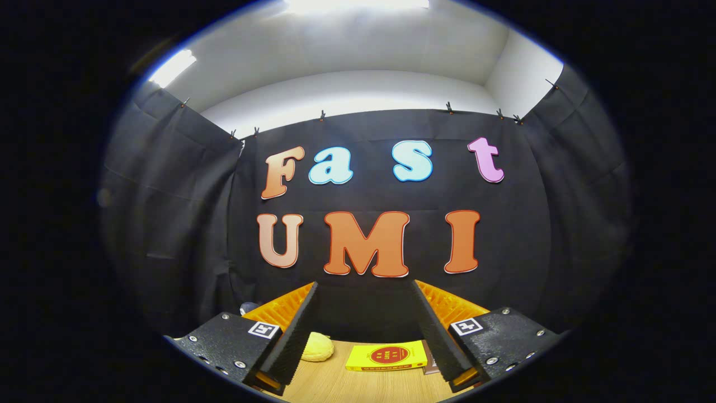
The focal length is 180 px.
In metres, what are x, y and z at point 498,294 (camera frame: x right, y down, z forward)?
(0.591, 0.432, 0.566)

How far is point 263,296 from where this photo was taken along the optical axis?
0.781m

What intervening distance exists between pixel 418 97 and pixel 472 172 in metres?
1.049

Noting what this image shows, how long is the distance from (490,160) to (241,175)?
4.792 ft

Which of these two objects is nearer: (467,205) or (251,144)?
(467,205)

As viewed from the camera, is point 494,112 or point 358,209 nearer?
point 358,209

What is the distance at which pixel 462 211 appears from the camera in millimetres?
695

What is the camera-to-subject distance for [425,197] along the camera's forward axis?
742 mm

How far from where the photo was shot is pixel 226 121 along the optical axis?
1561 mm

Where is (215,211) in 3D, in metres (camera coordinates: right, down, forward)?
(-0.914, 0.020, 0.856)

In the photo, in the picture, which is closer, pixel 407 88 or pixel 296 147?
pixel 296 147

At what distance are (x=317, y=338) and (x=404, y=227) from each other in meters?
0.608

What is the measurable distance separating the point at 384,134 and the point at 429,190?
40.3 centimetres

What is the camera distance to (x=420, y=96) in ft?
4.103

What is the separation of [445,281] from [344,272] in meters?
0.422

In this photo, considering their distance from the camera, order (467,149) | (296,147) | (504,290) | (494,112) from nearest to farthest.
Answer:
(504,290) → (467,149) → (296,147) → (494,112)

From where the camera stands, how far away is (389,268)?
69.6cm

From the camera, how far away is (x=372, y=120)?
894 mm

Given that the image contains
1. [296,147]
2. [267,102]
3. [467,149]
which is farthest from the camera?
[267,102]

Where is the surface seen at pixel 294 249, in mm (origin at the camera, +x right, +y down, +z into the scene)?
(-329, 218, 801)

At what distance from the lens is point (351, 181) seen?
825 millimetres

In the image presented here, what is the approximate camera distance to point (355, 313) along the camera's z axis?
665 mm

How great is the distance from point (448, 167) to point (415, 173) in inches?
6.51
